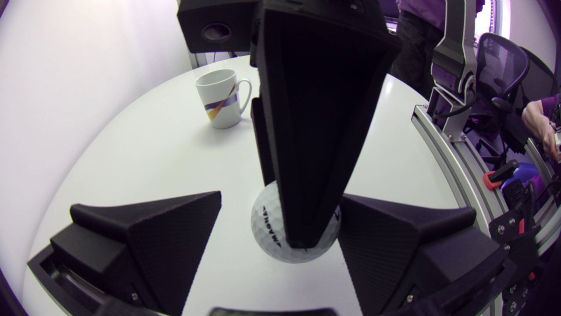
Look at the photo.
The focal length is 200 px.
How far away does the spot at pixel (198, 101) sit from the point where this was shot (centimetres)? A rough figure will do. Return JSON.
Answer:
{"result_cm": 50}
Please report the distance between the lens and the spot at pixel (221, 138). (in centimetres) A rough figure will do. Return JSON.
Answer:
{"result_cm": 36}
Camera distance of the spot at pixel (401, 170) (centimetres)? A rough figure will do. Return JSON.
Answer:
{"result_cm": 26}
